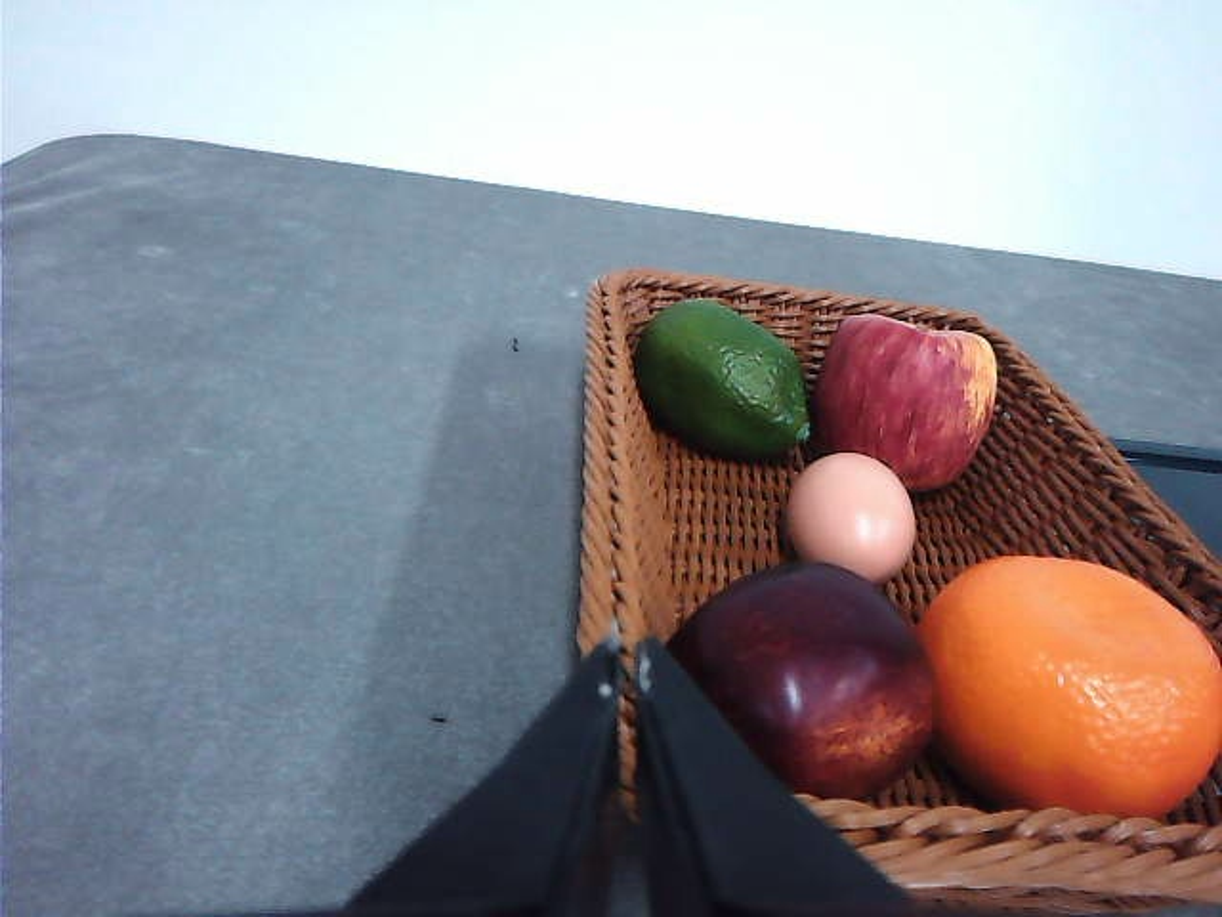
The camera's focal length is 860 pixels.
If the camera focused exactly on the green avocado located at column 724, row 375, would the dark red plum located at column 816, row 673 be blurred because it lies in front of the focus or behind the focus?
In front of the focus
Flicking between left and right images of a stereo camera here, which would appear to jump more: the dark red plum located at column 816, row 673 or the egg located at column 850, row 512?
The dark red plum
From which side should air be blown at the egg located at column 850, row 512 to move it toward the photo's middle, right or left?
Right
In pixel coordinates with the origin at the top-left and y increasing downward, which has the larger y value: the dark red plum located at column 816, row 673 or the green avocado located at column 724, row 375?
The dark red plum
